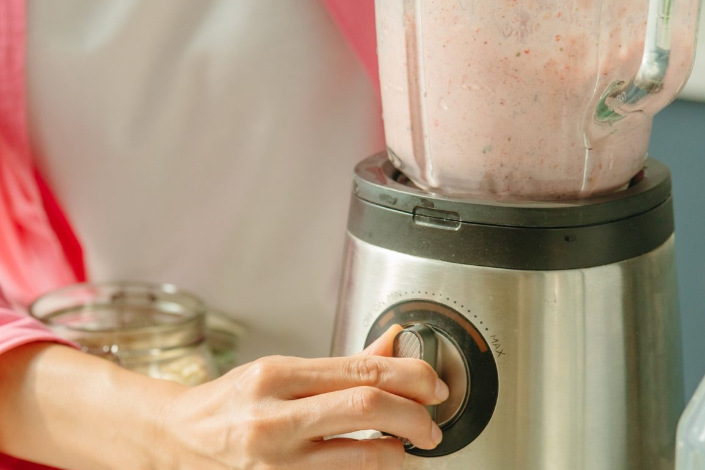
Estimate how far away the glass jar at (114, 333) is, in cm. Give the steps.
Endpoints: (30, 308), (210, 353)
Actual span: about 13.2 cm
Span in pixels = sqrt((210 - 30)^2 + (353 - 308)^2) = 186 px
Focal length: about 1570 px
Distance = focal length * actual span / span in pixels = 1570 * 13.2 / 186 = 111.4 cm
